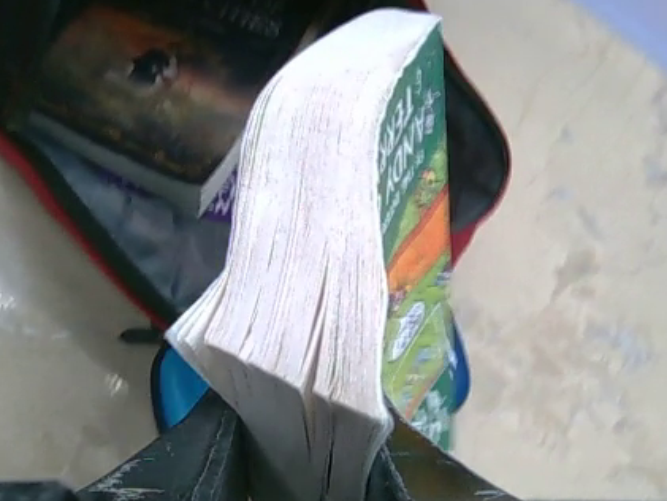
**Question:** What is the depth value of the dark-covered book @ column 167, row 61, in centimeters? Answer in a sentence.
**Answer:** The camera is separated from the dark-covered book @ column 167, row 61 by 42.4 centimeters.

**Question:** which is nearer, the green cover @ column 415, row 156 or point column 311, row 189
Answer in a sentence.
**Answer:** When the green cover @ column 415, row 156 and point column 311, row 189 are compared by distance to the camera, the closer is point column 311, row 189.

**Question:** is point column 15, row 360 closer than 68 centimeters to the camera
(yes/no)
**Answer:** yes

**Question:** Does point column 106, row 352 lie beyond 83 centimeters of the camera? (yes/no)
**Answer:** no

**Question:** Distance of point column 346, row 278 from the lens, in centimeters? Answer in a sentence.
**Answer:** Along the camera's viewing axis, point column 346, row 278 is 10.7 centimeters out.

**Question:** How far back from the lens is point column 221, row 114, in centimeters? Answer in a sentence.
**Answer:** The distance between the lens and point column 221, row 114 is 41.7 centimeters.

